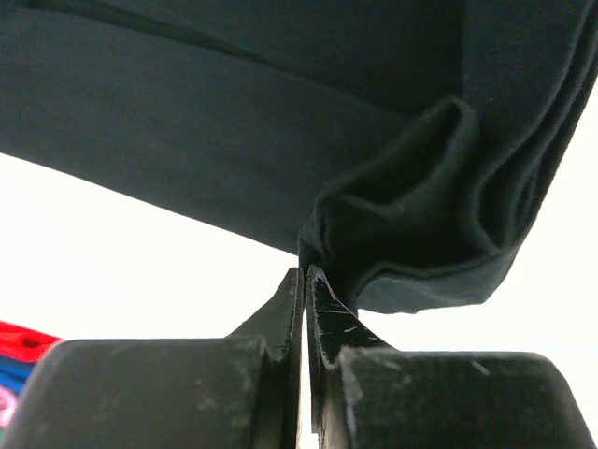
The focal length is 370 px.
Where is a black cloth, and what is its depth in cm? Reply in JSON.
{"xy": [395, 133], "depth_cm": 18.9}
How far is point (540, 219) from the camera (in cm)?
20.7
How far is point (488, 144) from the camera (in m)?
0.178
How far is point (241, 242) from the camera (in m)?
0.249
